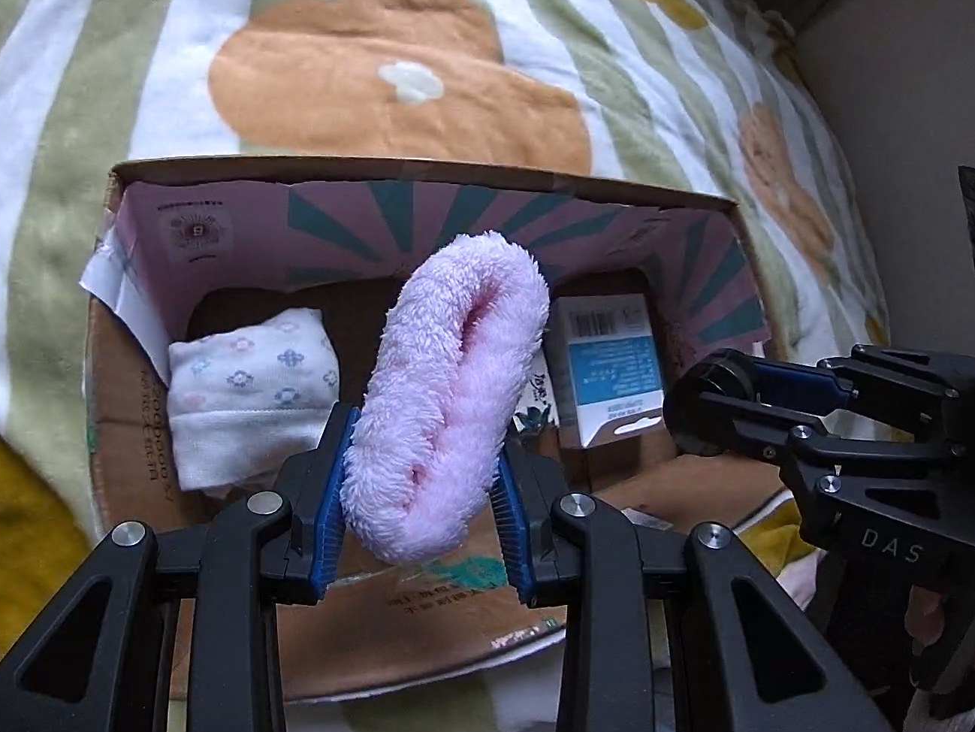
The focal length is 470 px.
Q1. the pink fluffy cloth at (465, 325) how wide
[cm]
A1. I'd put it at 3.2cm.

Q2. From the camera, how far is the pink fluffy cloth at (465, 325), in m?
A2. Roughly 0.106m from the viewpoint.

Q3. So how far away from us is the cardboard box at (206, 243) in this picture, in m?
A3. That's 0.189m.

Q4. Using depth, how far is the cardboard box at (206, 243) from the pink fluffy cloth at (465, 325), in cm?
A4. ~14.0cm

